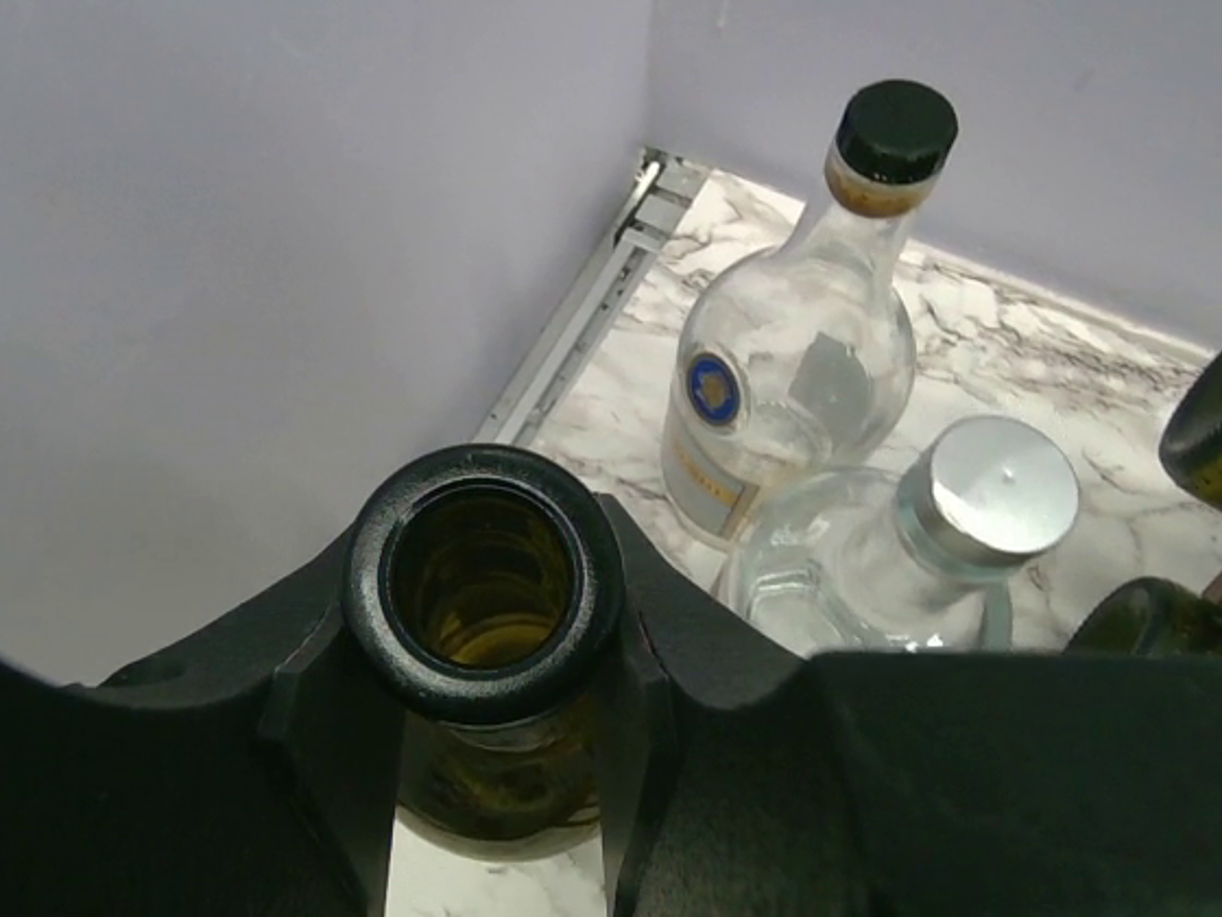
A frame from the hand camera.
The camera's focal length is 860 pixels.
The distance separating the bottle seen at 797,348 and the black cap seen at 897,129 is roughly 0.091 m.
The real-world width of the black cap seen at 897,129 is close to 0.028 m.
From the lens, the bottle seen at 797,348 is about 0.292 m away.
